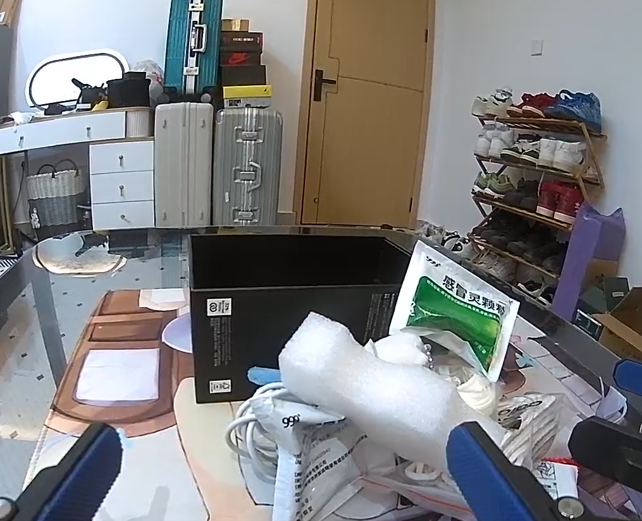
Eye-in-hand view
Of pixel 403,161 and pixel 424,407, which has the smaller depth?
pixel 424,407

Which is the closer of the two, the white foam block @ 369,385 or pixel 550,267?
the white foam block @ 369,385

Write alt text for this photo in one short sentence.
A black box and a pile of cables and packaging sit on a table, with suitcases, a door and a shoe rack behind.

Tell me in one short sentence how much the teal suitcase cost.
I can't tell from the photo how much the teal suitcase cost.

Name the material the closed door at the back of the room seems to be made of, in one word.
Wood

